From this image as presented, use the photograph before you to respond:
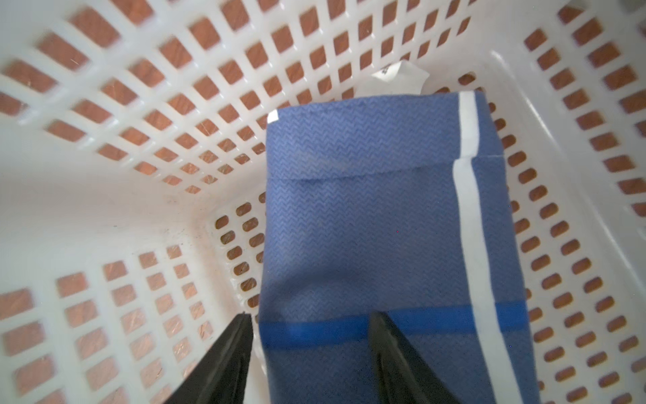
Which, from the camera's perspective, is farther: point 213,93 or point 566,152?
point 566,152

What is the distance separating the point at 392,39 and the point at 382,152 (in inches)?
1.95

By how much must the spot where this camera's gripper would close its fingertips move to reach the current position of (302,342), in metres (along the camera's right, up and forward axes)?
(-0.006, -0.006, 0.002)

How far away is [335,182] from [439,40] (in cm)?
8.9

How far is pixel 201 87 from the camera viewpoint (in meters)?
0.083

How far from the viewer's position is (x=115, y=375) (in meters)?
0.088

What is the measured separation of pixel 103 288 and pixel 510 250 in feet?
0.581

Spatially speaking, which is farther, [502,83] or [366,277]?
[502,83]

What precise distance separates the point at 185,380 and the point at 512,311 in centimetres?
12.6

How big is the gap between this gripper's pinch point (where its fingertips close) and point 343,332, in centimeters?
1.2

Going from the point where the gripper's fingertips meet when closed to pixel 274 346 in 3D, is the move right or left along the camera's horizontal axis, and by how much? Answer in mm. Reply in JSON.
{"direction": "left", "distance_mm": 19}

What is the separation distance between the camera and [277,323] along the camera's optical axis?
3.92 inches

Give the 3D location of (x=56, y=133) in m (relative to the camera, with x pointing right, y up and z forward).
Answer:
(-0.082, 0.020, 0.071)

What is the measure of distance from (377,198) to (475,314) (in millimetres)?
63

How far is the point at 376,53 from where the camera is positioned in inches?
4.29

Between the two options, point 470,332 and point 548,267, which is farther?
point 548,267

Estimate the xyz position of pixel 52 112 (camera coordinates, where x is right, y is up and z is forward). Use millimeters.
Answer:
(-77, 24, 66)

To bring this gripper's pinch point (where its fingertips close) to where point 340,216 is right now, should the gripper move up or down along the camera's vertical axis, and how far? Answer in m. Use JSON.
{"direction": "up", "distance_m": 0.044}

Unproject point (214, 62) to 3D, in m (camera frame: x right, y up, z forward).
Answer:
(-0.034, 0.044, 0.078)

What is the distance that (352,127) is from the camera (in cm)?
10.5

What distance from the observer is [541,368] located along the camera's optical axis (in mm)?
120

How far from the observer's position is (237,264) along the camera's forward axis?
0.464 ft

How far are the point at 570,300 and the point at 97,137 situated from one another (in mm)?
225

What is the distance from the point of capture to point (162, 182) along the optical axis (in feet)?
0.379

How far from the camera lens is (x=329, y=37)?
3.52 inches
